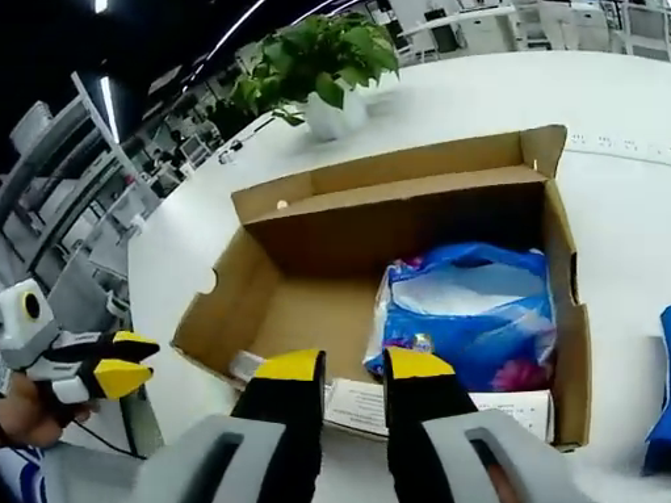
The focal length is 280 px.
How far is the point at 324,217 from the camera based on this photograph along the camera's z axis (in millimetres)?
236

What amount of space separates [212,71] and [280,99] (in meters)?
5.898

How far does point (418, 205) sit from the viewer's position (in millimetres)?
190

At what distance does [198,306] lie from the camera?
237 mm

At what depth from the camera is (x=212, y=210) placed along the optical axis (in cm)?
69.9

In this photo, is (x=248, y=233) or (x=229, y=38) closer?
(x=248, y=233)

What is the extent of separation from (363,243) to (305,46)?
39.7cm

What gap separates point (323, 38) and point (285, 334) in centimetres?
50.5

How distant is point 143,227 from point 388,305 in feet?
4.562

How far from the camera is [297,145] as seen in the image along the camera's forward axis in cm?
71.1

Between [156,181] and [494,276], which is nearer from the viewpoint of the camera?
[494,276]

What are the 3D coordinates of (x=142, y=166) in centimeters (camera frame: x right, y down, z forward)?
(-414.0, -169.7, 463.2)

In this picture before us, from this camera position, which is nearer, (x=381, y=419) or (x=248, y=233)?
(x=381, y=419)

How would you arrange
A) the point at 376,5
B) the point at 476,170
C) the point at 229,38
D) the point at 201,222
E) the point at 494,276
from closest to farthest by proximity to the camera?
the point at 494,276 → the point at 476,170 → the point at 201,222 → the point at 376,5 → the point at 229,38

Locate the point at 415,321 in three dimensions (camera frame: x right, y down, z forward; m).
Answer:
(0.048, 0.043, 0.159)

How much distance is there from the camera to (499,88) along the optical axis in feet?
1.382

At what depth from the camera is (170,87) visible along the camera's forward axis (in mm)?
4350

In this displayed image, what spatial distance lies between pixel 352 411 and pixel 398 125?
0.510 m

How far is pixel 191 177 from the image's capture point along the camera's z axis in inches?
52.52

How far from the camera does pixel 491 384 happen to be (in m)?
0.125

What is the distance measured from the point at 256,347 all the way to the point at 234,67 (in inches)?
245.70

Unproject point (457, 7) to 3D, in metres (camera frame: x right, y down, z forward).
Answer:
(2.129, -4.329, 3.110)

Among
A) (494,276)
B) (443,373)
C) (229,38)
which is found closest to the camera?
(443,373)
